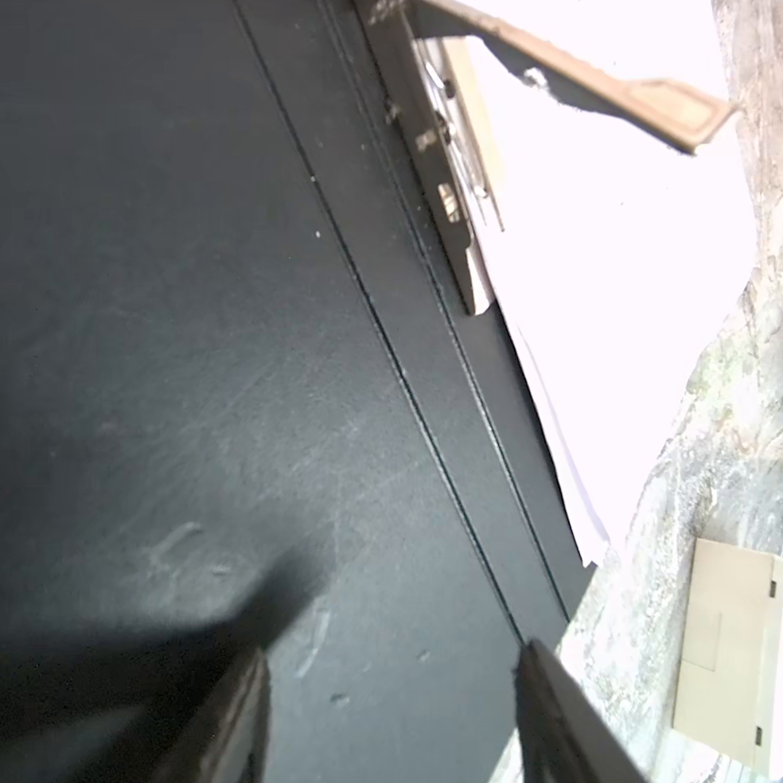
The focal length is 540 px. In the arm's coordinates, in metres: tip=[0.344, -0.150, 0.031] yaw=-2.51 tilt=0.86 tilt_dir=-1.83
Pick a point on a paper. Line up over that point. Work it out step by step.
Paper: pixel (621, 248)
Spot straight below the gripper: (322, 640)
Error right in the image ≈ 0.128 m
Error up in the image ≈ 0.094 m
Image right, in the arm's axes = (cos(yaw), sin(yaw)) = (cos(-2.51), sin(-2.51)) = (-0.807, -0.590)
Image up, in the arm's axes = (-sin(yaw), cos(yaw)) = (0.590, -0.807)
Move = error right · image right + error up · image up = 0.128 · (-0.807, -0.590) + 0.094 · (0.590, -0.807) = (-0.048, -0.151) m
Goal = tip + move = (0.344, -0.150) + (-0.048, -0.151) = (0.296, -0.301) m
Distance to move = √((-0.048)² + (-0.151)²) = 0.158 m
Lined up before moving (within 0.02 m)? 0.158 ≥ 0.02, so no
